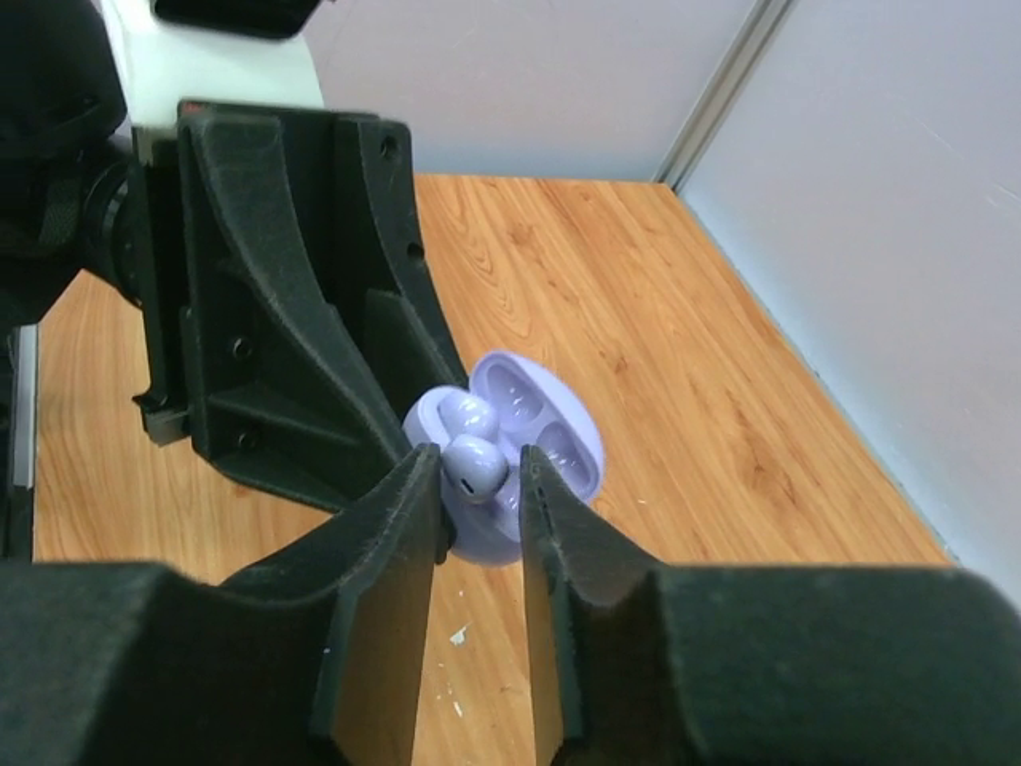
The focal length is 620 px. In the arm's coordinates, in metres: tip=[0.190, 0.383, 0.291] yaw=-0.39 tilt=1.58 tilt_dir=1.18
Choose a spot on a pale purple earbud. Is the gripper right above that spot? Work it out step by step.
Pale purple earbud: at (476, 469)
Where the gripper would land: (477, 463)
Offset right in the picture ≈ -0.001 m
Offset up in the picture ≈ -0.001 m
Picture right, in the arm's axes = (cos(yaw), sin(yaw)) = (cos(-0.39), sin(-0.39)) = (0.925, -0.380)
Picture up, in the arm's axes = (-sin(yaw), cos(yaw)) = (0.380, 0.925)
Move = offset right * picture right + offset up * picture up = -0.001 * (0.925, -0.380) + (-0.001) * (0.380, 0.925) = (-0.001, -0.001) m
Goal = tip + move = (0.190, 0.383) + (-0.001, -0.001) = (0.189, 0.382) m
Distance to move = sqrt((-0.001)^2 + (-0.001)^2) = 0.001 m
Lined up (within 0.02 m)? 0.001 < 0.02, so yes
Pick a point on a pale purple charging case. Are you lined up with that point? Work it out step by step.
Pale purple charging case: at (540, 410)
Where the gripper would land: (477, 463)
Offset right in the picture ≈ 0.015 m
Offset up in the picture ≈ 0.017 m
Picture right, in the arm's axes = (cos(yaw), sin(yaw)) = (cos(-0.39), sin(-0.39)) = (0.925, -0.380)
Picture up, in the arm's axes = (-sin(yaw), cos(yaw)) = (0.380, 0.925)
Move = offset right * picture right + offset up * picture up = 0.015 * (0.925, -0.380) + 0.017 * (0.380, 0.925) = (0.020, 0.010) m
Goal = tip + move = (0.190, 0.383) + (0.020, 0.010) = (0.210, 0.393) m
Distance to move = sqrt(0.020^2 + 0.010^2) = 0.022 m
Lined up (within 0.02 m)? 0.022 >= 0.02, so no
